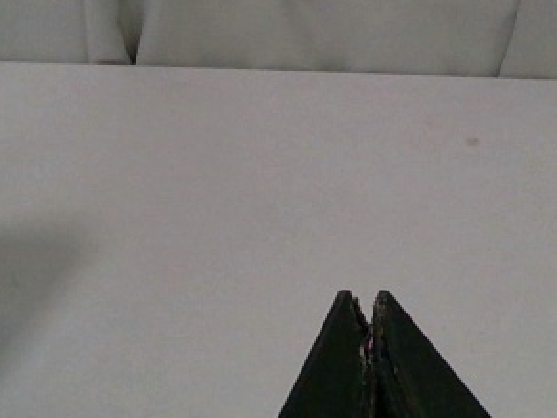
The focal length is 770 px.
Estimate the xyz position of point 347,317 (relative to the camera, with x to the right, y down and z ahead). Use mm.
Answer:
(8, 13, 92)

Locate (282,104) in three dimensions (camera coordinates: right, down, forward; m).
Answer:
(0.003, -0.074, 0.536)

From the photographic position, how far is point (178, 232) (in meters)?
0.419

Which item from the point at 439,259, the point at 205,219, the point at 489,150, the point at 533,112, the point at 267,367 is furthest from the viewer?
the point at 533,112

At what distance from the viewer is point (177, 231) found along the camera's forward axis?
0.419 m

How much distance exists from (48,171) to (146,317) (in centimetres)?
14.8

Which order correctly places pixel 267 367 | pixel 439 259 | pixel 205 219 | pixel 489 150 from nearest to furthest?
pixel 267 367 < pixel 439 259 < pixel 205 219 < pixel 489 150

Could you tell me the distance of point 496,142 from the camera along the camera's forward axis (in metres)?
0.488

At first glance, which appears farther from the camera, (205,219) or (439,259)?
(205,219)

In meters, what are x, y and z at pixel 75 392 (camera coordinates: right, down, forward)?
(-0.086, 0.077, 0.330)

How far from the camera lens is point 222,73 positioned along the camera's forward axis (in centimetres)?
57.3

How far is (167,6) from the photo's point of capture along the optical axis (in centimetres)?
53.9

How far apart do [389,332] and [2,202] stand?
0.393 meters

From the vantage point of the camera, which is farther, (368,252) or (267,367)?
(368,252)

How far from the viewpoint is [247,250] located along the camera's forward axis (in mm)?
406

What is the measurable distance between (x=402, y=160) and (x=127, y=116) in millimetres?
191

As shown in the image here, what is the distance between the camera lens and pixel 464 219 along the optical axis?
1.396 ft

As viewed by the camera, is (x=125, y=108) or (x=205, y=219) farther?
(x=125, y=108)

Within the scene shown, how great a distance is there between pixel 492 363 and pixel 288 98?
0.263 m

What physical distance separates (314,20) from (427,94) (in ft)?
0.319

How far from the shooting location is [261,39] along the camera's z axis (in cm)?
55.4

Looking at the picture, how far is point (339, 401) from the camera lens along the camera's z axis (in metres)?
0.078

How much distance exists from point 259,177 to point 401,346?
378mm
